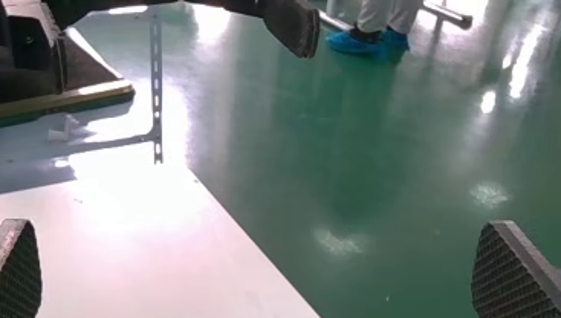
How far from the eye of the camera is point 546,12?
4518 mm

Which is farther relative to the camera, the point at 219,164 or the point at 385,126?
the point at 385,126

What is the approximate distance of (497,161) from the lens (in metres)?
2.680

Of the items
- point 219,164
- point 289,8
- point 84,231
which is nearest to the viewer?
point 289,8

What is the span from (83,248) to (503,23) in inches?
149.25

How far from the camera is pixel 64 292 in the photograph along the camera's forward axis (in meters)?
0.843

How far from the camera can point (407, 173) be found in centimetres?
251.3

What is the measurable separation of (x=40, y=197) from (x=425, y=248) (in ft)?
4.551

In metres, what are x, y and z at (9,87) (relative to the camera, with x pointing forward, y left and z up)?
(1.778, 0.744, 0.196)

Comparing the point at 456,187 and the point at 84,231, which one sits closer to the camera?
the point at 84,231

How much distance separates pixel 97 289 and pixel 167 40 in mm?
2752

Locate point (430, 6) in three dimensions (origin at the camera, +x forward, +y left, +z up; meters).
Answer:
(4.273, -0.907, 0.930)

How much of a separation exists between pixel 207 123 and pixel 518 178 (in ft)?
3.974

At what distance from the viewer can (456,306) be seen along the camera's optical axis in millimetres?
1888

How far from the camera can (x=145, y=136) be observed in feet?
5.732

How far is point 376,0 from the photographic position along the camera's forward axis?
3380 mm

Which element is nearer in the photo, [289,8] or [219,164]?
[289,8]

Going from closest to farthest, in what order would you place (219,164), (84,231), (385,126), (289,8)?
1. (289,8)
2. (84,231)
3. (219,164)
4. (385,126)

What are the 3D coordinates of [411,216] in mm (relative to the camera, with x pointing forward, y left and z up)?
(2269, -431, -194)

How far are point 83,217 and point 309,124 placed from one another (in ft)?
6.079

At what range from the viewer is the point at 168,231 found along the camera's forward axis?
0.980 m

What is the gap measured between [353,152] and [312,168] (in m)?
0.225

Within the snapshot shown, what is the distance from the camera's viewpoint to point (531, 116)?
10.107 feet
